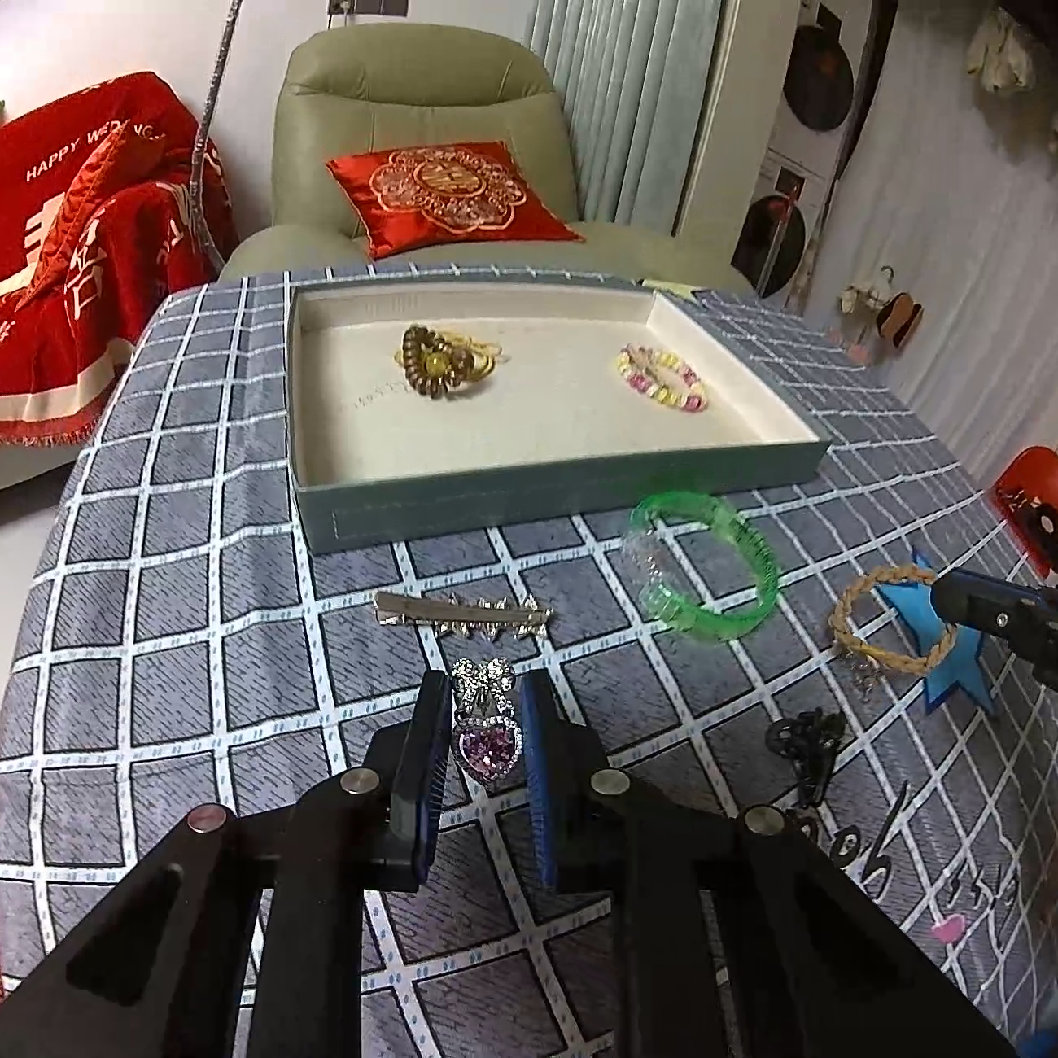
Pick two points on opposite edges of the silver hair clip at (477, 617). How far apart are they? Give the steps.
Physical size ~ 6.2 cm
Edges: (375, 613), (549, 620)
Size in the image = sqrt((549 - 375)**2 + (620 - 613)**2) = 174 px
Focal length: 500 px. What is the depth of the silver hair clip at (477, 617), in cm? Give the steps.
Depth = focal length * physical size / size in the image = 500 * 6.2 / 174 = 17.8 cm
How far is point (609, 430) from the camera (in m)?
0.262
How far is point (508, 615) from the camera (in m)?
0.177
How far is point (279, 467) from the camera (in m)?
0.220
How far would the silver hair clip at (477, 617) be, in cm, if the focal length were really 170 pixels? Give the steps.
Depth = focal length * physical size / size in the image = 170 * 6.2 / 174 = 6.1 cm
